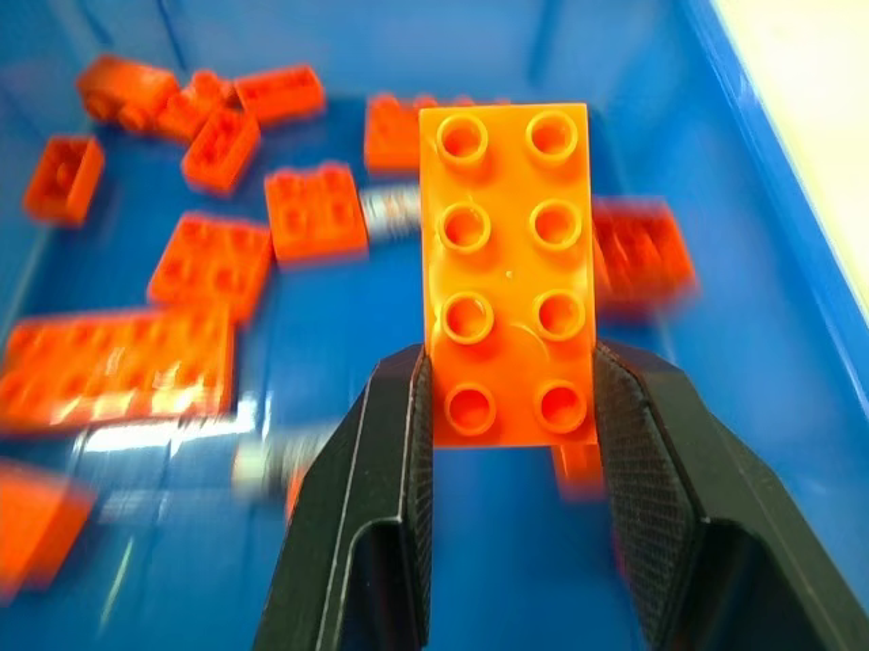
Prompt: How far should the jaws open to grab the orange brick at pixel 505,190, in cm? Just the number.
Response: 2.9

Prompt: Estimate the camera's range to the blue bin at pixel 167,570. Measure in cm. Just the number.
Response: 13.9

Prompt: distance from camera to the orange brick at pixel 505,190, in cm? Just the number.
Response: 9.6

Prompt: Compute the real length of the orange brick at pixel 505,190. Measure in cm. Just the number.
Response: 6.0

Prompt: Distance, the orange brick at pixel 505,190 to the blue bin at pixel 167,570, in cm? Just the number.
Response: 12.8

